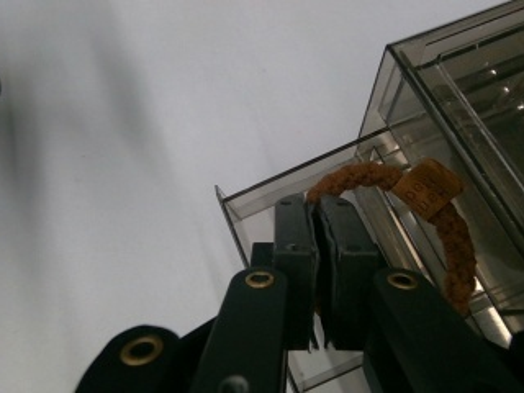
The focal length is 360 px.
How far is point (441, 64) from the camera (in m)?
0.102
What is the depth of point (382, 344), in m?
0.066
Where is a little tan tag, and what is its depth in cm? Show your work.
Position in the image: (428, 187)
Endpoints: (410, 206), (447, 169)
Size in the image = √((447 - 410)² + (206 - 169)²) = 52 px
Real size ≈ 1.2 cm
Depth = focal length · real size / size in the image = 360 · 1.2 / 52 = 8.3 cm
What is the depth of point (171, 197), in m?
0.208
